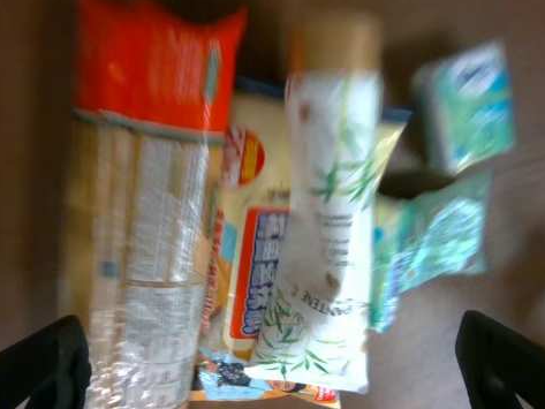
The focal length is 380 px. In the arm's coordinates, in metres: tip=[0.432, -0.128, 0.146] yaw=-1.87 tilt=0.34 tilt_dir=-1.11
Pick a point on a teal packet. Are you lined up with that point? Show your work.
Teal packet: at (461, 84)
Where the gripper would land: (219, 212)
Error right in the picture ≈ 0.153 m
Error up in the picture ≈ 0.075 m
Picture right, in the arm's axes = (cos(yaw), sin(yaw)) = (cos(-1.87), sin(-1.87)) = (-0.295, -0.956)
Picture up, in the arm's axes = (-sin(yaw), cos(yaw)) = (0.956, -0.295)
Move = error right · picture right + error up · picture up = 0.153 · (-0.295, -0.956) + 0.075 · (0.956, -0.295) = (0.027, -0.168) m
New position = tip + move = (0.432, -0.128) + (0.027, -0.168) = (0.459, -0.296) m
Length of the move = √(0.027² + (-0.168)²) = 0.170 m
Lined up (within 0.02 m)? 0.170 ≥ 0.02, so no
